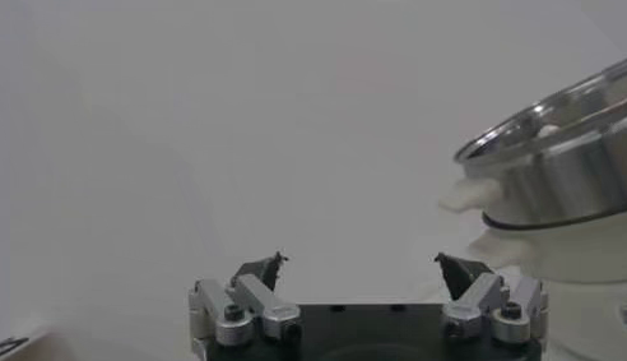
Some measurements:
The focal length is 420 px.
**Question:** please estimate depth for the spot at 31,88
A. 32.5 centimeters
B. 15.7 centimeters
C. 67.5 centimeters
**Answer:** C

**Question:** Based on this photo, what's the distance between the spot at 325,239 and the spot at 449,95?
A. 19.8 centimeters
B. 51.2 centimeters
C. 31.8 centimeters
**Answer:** C

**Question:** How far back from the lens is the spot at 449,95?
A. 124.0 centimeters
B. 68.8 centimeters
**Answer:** B

